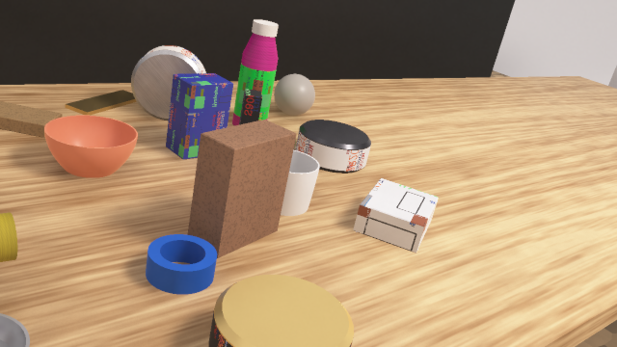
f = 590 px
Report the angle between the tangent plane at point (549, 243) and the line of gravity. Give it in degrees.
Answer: 90
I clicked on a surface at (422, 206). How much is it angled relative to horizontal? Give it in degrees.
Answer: 0
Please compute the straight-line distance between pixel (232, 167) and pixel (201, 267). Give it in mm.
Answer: 74
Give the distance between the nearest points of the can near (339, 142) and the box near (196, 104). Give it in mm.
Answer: 86
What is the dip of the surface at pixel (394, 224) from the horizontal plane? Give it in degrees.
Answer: 90
